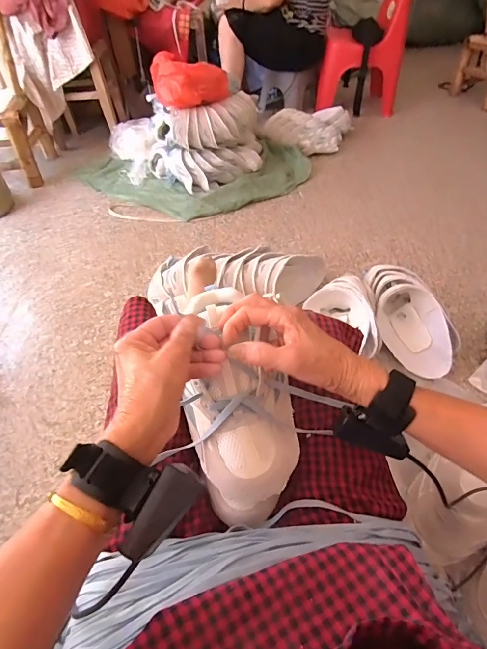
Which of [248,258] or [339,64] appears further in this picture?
[339,64]

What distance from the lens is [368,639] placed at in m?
0.22

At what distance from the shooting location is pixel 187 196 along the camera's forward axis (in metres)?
1.46

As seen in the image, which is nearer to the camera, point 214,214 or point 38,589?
point 38,589

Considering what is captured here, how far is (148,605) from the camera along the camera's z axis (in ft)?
1.05

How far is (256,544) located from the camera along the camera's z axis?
352 mm

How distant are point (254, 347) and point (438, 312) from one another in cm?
72.1

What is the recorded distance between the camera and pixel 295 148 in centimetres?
158.2

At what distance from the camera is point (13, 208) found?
4.874 feet

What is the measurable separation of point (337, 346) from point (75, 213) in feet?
4.58

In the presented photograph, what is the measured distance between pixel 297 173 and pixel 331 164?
0.595ft

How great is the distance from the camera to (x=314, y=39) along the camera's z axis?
1795mm

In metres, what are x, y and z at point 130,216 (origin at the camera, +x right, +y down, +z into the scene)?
(-0.427, -0.410, 1.402)

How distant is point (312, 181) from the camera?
1508mm

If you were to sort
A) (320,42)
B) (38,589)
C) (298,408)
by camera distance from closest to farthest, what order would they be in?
(38,589) < (298,408) < (320,42)

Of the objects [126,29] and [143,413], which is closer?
[143,413]

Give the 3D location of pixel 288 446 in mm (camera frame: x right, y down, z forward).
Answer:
(49, 133, 402)

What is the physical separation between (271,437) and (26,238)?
4.378 ft

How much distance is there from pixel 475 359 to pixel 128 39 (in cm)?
211.6

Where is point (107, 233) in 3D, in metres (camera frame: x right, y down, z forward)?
(-0.490, -0.329, 1.338)

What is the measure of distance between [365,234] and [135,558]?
122.0 cm

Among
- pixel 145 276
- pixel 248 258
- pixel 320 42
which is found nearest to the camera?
pixel 248 258

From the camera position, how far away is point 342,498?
39.1 cm
